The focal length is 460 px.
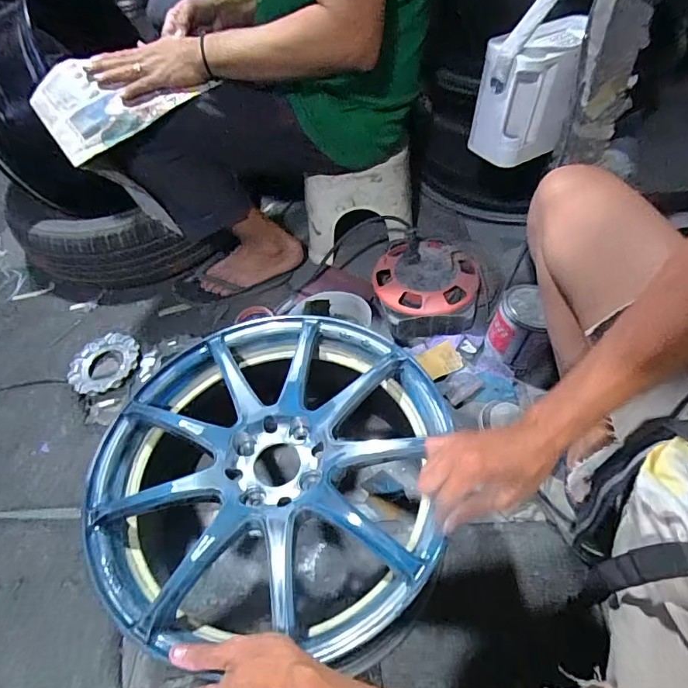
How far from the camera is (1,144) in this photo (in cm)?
86.2

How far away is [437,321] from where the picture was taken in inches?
33.03

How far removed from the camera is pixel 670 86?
1.166 m

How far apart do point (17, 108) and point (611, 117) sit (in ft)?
3.310

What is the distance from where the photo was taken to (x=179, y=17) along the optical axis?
754 mm

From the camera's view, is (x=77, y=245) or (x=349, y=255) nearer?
(x=77, y=245)

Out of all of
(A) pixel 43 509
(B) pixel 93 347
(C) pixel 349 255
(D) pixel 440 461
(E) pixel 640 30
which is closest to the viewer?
(D) pixel 440 461

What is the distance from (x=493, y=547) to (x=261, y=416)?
0.376m

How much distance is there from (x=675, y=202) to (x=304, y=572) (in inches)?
32.35

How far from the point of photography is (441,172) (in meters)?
1.047

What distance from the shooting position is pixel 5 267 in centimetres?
107.2

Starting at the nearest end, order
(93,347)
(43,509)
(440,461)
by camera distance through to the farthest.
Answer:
(440,461), (43,509), (93,347)

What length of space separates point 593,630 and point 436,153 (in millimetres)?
908

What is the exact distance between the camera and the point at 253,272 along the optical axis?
3.151ft

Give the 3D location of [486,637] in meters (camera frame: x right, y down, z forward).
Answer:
(0.181, 0.371, 0.581)

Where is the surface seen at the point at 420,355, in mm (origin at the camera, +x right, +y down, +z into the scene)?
(144, 22, 852)

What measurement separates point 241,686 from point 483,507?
257 millimetres

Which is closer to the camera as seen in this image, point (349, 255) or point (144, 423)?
point (144, 423)

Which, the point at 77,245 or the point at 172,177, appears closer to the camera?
the point at 172,177

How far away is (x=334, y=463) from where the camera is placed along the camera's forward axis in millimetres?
539

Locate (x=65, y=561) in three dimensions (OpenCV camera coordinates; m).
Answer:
(-0.405, 0.316, 0.676)

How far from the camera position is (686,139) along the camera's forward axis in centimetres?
125.0

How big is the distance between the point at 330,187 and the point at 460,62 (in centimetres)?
33.8
